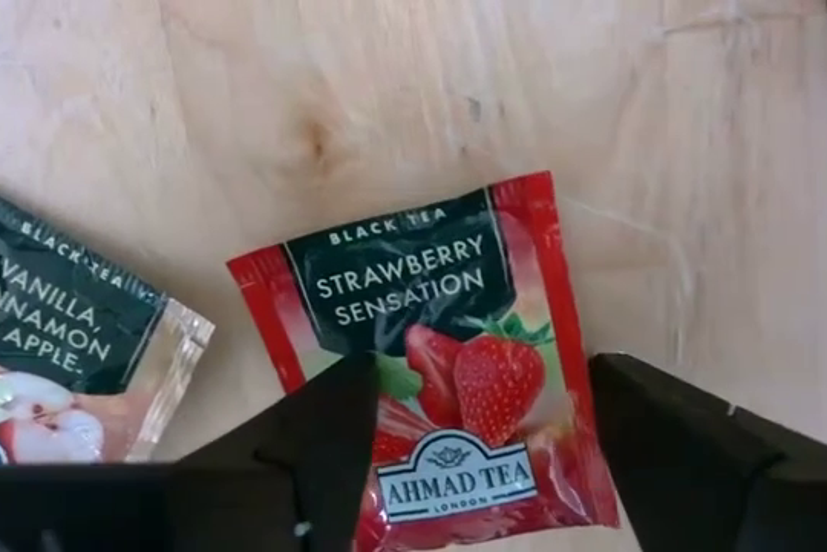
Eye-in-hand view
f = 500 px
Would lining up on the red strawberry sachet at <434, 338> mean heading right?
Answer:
Nope
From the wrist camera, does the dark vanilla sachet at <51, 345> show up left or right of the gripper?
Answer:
Left
